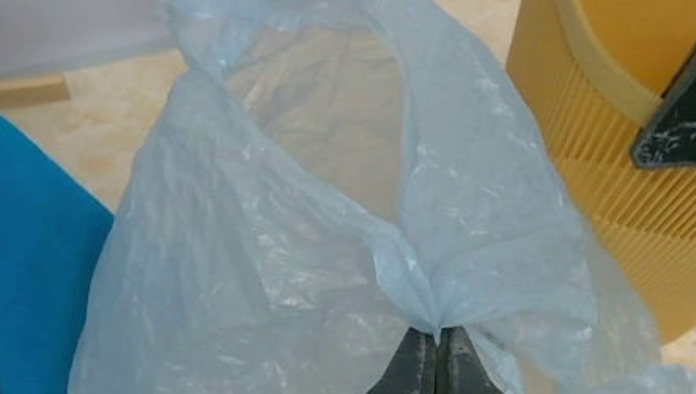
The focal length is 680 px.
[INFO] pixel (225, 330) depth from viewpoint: 184 millimeters
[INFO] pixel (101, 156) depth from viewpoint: 637 millimeters
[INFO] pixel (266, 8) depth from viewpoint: 226 millimeters
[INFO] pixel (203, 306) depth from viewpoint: 188 millimeters
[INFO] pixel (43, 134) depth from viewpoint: 650 millimeters
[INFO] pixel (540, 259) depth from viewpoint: 171 millimeters
